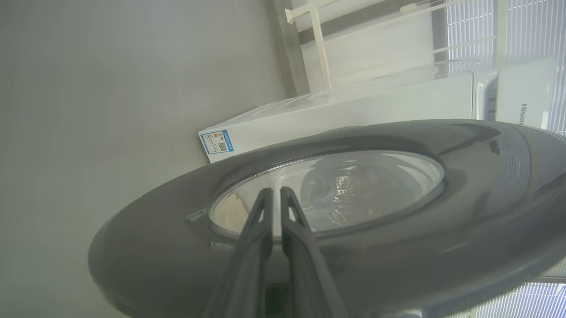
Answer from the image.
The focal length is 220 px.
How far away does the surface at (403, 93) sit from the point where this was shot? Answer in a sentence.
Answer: Looking through the camera, the surface at (403, 93) is about 41.0cm away.
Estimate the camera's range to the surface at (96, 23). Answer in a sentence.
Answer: Along the camera's viewing axis, the surface at (96, 23) is 46.1cm out.
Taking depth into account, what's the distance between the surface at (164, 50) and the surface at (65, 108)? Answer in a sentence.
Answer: The surface at (164, 50) and the surface at (65, 108) are 31.7cm apart.
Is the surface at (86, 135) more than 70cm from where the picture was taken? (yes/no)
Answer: No
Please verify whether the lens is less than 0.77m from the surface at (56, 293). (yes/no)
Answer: Yes
